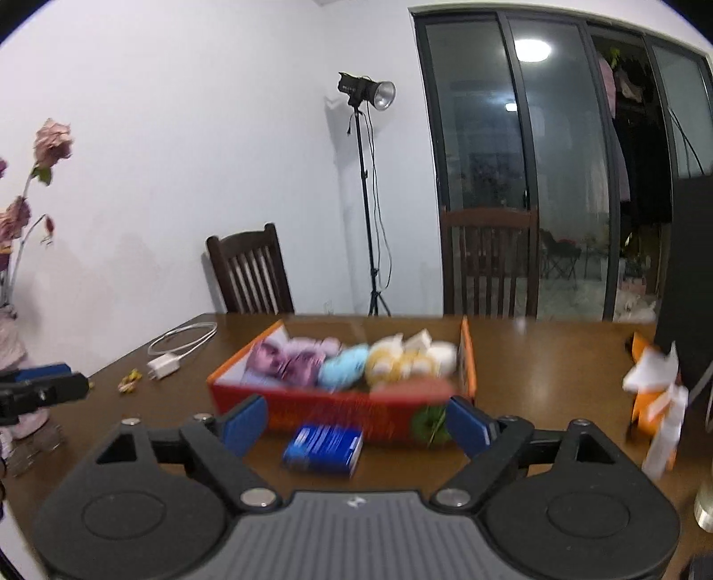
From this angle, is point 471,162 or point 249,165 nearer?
point 249,165

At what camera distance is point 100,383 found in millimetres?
567

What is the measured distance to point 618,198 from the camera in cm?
145.0

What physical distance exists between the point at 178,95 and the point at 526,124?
181.2cm

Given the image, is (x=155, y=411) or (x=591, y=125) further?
(x=591, y=125)

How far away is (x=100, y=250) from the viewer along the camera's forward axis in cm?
62.1

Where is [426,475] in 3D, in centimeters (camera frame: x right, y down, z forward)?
(7.0, 15.5, 30.6)

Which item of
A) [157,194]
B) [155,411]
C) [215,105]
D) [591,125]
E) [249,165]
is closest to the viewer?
[155,411]

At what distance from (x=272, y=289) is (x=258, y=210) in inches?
13.02

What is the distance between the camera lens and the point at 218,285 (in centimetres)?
105.8

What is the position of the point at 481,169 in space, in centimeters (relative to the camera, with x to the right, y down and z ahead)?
(76.5, -93.9, 177.8)

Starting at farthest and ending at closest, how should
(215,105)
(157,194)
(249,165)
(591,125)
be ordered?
(591,125)
(249,165)
(215,105)
(157,194)

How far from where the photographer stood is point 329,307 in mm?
1907

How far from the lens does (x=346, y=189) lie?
6.422 feet

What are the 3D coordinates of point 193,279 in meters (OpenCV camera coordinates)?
(-0.517, -0.137, 0.951)

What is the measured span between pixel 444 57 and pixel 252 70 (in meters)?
1.262

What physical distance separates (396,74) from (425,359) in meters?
1.948

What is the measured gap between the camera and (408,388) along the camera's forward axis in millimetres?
408

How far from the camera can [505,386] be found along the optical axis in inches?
17.16

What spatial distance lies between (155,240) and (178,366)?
0.429 m

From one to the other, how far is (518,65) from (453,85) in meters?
0.454

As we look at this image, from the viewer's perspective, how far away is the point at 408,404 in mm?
327
